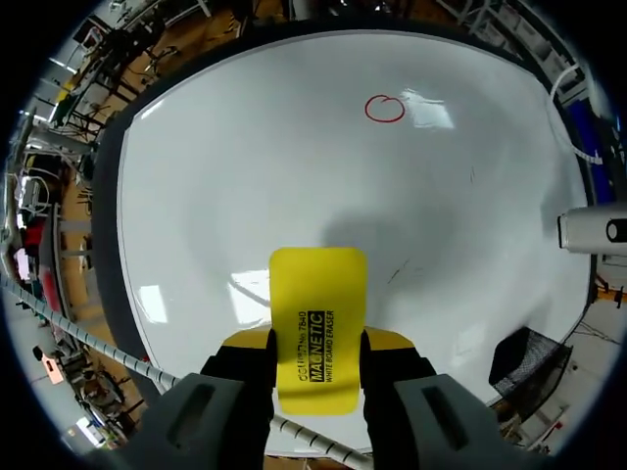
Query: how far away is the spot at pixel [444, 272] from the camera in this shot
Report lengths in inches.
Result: 6.4 in
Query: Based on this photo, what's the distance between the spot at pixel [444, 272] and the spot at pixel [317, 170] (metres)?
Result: 0.148 m
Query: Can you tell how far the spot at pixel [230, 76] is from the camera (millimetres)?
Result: 181 mm
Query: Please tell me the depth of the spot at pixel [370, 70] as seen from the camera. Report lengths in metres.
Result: 0.168 m
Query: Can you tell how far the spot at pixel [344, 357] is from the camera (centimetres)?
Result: 9.0 cm
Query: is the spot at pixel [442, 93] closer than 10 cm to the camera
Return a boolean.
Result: False
